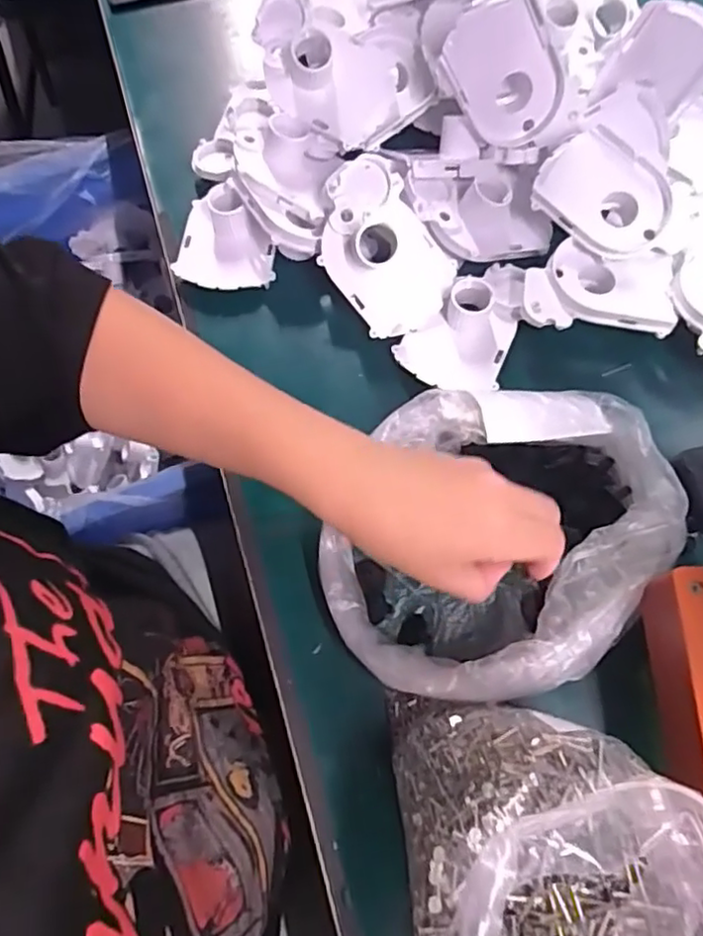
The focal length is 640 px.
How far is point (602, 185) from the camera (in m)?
0.410
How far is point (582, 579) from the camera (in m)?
0.329
